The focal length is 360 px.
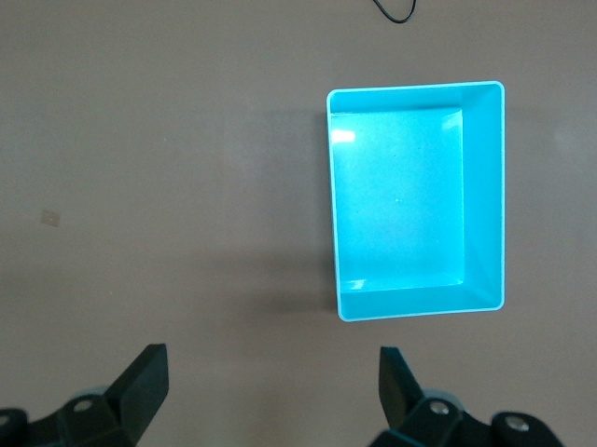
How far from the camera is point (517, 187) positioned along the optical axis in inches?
23.58

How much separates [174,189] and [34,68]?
0.284 meters

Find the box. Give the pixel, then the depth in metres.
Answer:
[399,205], 0.598 metres

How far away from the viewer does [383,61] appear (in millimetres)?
571

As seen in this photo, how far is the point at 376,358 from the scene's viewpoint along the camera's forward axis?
62.4cm

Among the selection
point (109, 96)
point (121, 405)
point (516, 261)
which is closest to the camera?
point (121, 405)

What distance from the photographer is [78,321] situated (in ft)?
1.978

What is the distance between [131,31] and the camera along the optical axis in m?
0.556

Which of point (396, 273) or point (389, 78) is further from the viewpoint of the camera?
point (396, 273)

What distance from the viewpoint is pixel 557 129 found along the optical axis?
590 millimetres

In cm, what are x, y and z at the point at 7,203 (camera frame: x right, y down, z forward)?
(-47.4, -3.5, 57.9)

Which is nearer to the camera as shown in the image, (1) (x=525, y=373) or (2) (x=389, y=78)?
(2) (x=389, y=78)

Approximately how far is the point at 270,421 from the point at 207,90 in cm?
57.0

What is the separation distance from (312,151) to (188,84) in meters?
0.222

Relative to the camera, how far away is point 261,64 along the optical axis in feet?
1.860

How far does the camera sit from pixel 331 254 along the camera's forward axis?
0.602 meters

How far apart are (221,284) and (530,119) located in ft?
1.896

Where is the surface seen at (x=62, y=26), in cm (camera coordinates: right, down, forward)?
(-36.7, -30.7, 55.2)
